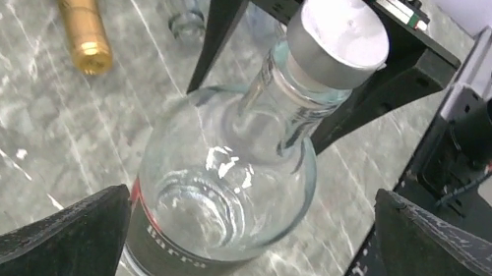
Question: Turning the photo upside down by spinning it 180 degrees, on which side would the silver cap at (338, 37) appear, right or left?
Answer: left

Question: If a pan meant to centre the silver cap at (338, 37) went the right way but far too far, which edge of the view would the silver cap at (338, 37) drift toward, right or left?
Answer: left

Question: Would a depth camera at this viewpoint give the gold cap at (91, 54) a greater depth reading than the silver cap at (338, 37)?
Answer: yes

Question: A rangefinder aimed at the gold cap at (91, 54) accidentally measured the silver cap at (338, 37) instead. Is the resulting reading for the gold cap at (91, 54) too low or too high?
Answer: too low

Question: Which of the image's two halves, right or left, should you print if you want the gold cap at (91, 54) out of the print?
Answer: right

